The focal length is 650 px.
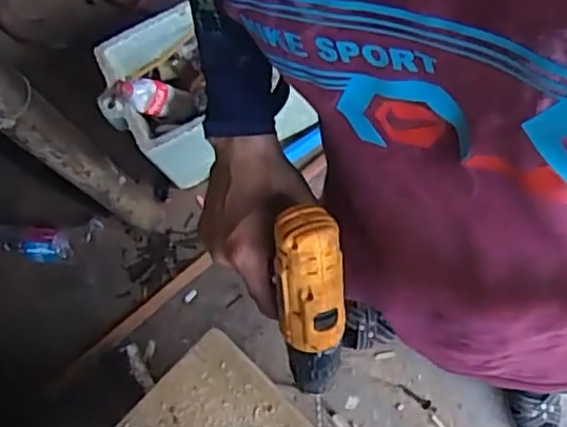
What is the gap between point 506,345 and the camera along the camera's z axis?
1.728 ft

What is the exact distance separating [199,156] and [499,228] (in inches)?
37.49

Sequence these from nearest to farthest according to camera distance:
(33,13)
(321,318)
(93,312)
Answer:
(321,318) < (93,312) < (33,13)

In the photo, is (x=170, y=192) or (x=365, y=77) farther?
(x=170, y=192)

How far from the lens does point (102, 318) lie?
1.388 m

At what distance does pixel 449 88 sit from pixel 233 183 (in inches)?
10.25

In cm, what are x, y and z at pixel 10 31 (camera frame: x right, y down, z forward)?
(-65.9, -44.0, 157.7)

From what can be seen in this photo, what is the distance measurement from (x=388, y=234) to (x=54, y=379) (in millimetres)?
1082

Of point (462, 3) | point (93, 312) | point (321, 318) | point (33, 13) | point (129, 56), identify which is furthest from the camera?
point (33, 13)

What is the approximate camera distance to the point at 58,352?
4.489ft

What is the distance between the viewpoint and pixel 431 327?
1.869ft

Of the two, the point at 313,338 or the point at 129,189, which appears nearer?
the point at 313,338

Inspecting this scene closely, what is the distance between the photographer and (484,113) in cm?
26.5

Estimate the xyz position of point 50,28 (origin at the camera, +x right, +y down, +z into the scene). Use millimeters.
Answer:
(-566, -447, 1585)

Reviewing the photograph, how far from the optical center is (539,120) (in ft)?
0.785

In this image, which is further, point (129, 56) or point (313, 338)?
point (129, 56)

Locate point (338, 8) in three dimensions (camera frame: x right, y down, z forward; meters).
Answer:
(0.023, -0.084, 0.268)

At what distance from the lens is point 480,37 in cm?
23.2

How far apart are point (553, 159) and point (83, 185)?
3.077ft

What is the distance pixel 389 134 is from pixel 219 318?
1.055 m

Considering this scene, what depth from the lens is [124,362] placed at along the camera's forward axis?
52.73 inches

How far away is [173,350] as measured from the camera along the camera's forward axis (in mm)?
1341

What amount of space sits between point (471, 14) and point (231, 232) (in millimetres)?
307
